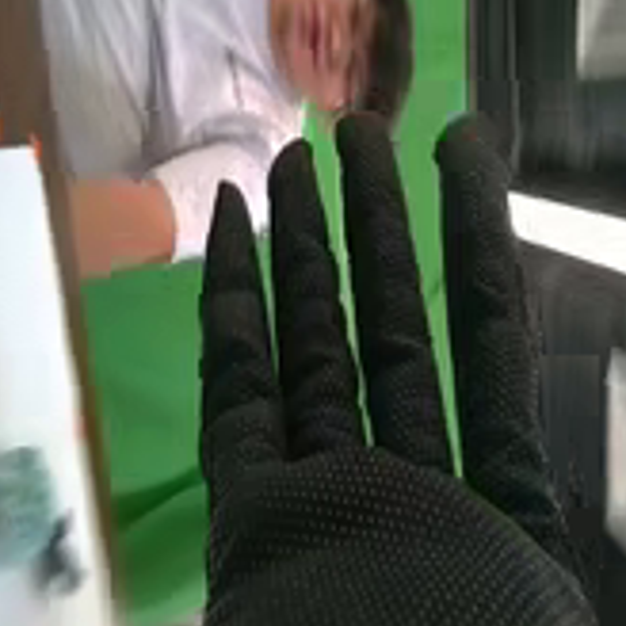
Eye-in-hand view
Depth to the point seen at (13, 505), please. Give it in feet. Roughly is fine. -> 1 foot
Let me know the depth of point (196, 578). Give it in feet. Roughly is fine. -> 5 feet
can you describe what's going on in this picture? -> a hand-shaped gripper with four textured fingers visible reaches up into the view. behind it there's a person in a light-coloured top, partly out of frame, against a bright backdrop. there's a pale panel with a blurry dark smudge on the left and dark surfaces with white patches on the right.
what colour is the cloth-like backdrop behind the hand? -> it's bright green.
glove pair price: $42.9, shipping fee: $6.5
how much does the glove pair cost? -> $42.9
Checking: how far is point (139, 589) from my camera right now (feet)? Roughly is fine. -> 5 feet
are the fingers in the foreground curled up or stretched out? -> stretched out
